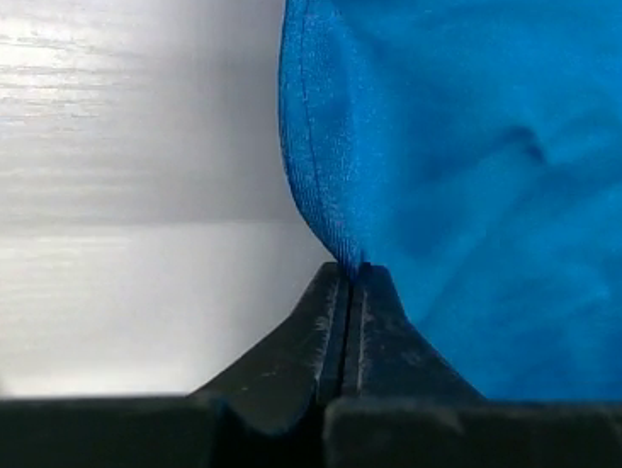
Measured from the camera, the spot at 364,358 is 9.2 centimeters away.
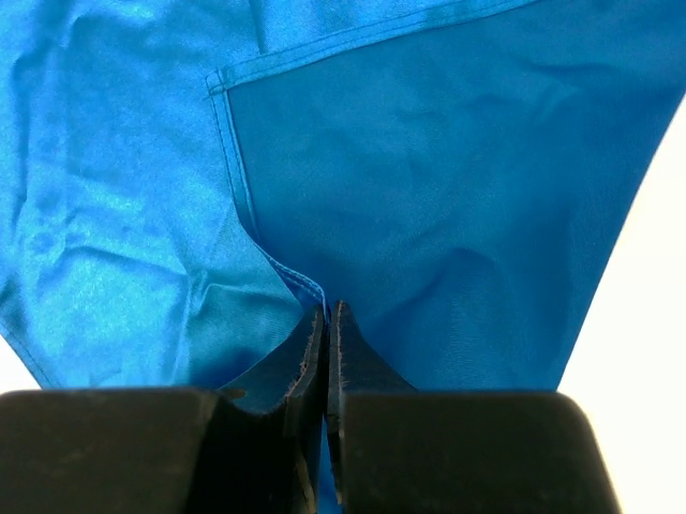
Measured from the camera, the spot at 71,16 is 20.2 centimeters away.
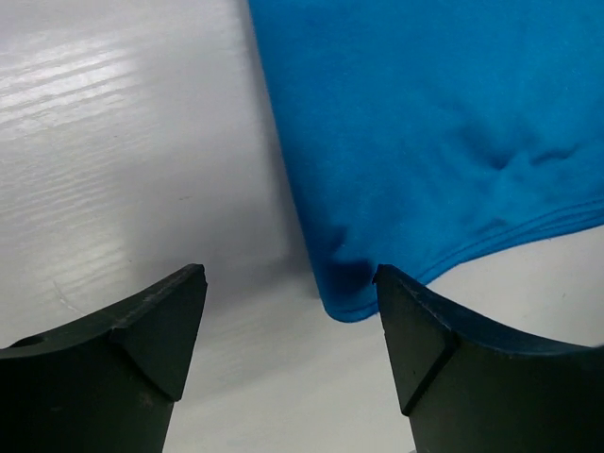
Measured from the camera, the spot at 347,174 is 15.9 centimeters away.
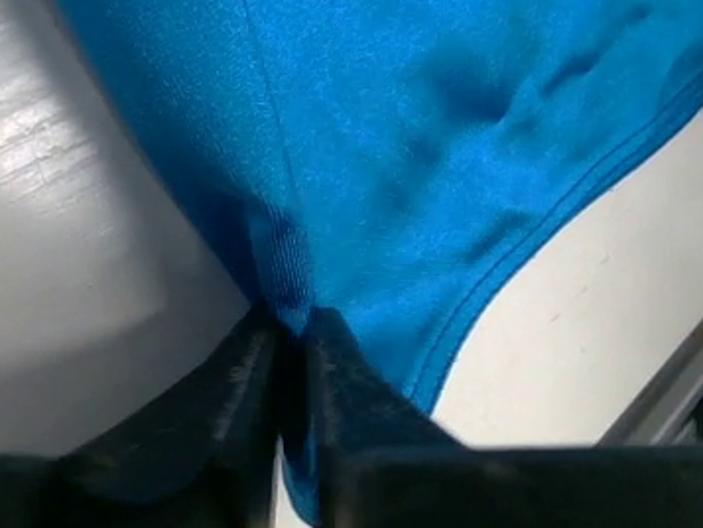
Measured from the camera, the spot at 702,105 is 26.2 centimeters away.
